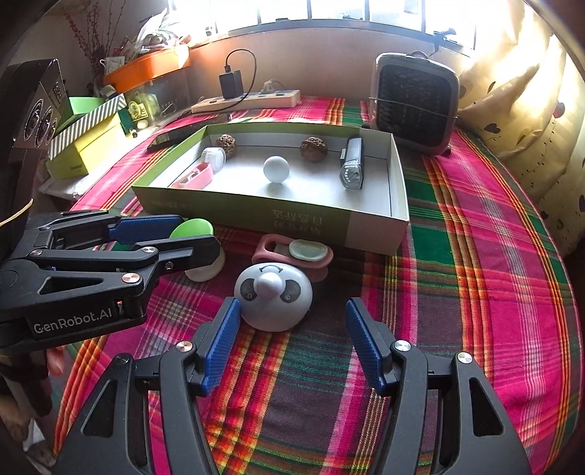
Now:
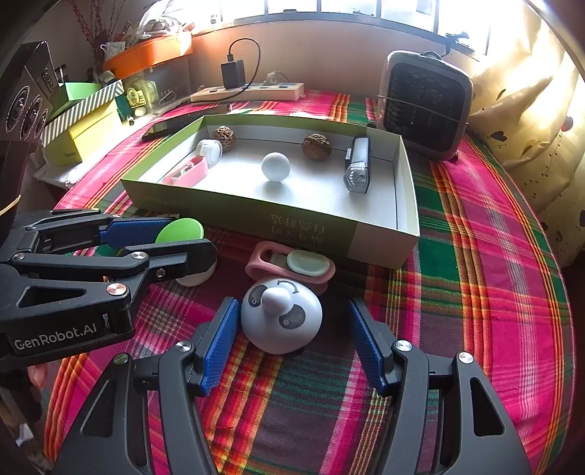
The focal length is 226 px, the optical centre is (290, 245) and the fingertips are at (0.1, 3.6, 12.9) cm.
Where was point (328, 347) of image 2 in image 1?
[331, 327]
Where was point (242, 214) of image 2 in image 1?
[247, 211]
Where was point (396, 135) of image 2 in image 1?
[387, 133]
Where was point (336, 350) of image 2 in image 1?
[338, 330]
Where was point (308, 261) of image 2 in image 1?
[308, 248]
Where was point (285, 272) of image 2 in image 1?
[287, 259]
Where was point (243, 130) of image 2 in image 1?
[244, 137]
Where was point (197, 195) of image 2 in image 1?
[205, 196]
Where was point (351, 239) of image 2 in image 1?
[347, 228]
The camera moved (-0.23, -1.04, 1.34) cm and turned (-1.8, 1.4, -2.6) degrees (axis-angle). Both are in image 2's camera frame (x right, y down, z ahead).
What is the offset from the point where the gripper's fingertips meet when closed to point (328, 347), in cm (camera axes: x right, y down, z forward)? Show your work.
Match in image 1: (331, 327)
Lens distortion: too large to triangulate
Estimated depth ≈ 11.1 cm
Right of the camera ≈ 2.0 cm
Down from the camera ≈ 5.5 cm
From the fingertips = (right, down, depth) − fingertips = (2.0, 5.5, 11.1) − (0.1, 3.6, 12.9) = (1.9, 1.9, -1.8) cm
Would the fingertips close on that exact spot? maybe
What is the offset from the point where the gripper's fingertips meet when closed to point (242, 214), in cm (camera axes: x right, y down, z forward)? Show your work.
Match in image 1: (247, 211)
Lens distortion: small
Corrected for the turn = (247, 211) rotated by (1.8, -1.4, 2.6) degrees = (243, 201)
Parallax in y = 201 − 214 = -13 px
Pixels from centre = 201 − 245 = -44 px
Depth = (focal length × move down − pixels from centre × move ahead) / parallax = (226 × (-1.04) − (-44) × 1.34) / (-13) = (-235.04 − (-58.96)) / (-13) = -176.08 / (-13) = 13.5 cm
Right of the camera = (x − centre x) × depth / focal length = (242 − 290) × 13.5 / 226 = -2.9 cm
Down from the camera = (y − centre y) × depth / focal length = (214 − 245) × 13.5 / 226 = -1.9 cm
From the fingertips = (right, down, depth) − fingertips = (-2.9, -1.9, 13.5) − (0.1, 3.6, 12.9) = (-3.0, -5.5, 0.6) cm
Would the fingertips close on that exact spot? no
